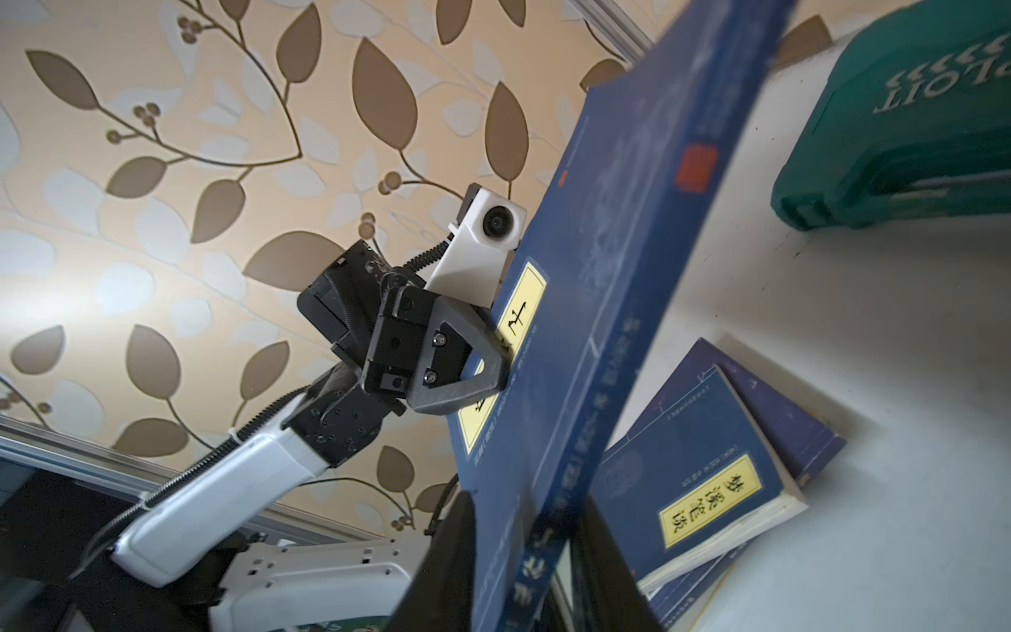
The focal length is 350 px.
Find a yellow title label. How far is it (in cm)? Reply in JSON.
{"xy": [735, 483], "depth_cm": 25.6}
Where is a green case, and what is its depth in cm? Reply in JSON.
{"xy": [903, 146], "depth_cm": 26.0}
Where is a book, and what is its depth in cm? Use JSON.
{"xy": [693, 483], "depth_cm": 28.6}
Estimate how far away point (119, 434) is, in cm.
57.3
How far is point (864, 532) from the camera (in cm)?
22.7
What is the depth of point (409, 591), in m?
0.062
